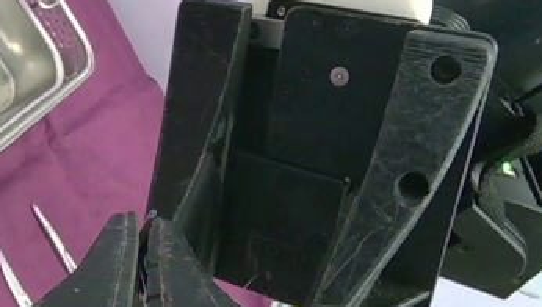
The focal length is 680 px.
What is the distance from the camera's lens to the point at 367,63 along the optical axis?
20.4 cm

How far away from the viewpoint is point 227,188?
0.223 meters

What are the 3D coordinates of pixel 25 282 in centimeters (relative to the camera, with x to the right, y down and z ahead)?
(-16.9, 9.0, 44.8)

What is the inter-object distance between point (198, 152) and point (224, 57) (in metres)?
0.030

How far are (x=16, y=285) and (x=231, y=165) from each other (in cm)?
28.3

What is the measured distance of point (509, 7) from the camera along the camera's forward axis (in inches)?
10.26

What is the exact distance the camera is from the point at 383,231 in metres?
0.185

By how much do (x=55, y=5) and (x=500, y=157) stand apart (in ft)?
1.136

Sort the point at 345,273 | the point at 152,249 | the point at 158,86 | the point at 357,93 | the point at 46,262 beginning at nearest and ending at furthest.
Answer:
the point at 152,249 → the point at 345,273 → the point at 357,93 → the point at 46,262 → the point at 158,86

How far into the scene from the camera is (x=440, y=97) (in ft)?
0.619

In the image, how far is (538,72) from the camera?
27.0 centimetres

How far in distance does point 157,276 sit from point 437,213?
120 millimetres

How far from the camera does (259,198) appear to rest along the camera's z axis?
0.222m

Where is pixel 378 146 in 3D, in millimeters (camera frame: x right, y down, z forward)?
(28, -2, 191)

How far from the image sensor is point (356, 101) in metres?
0.207

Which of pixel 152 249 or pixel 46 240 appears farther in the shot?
pixel 46 240

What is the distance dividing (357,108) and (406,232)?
0.041 m

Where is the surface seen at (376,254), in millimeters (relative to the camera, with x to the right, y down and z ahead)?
(26, 26, 183)

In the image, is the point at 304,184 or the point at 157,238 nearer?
the point at 157,238

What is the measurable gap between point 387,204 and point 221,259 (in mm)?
68

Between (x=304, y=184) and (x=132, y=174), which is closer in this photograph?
(x=304, y=184)

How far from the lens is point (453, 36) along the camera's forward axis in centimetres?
19.1

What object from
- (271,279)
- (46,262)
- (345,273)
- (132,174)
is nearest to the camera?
(345,273)
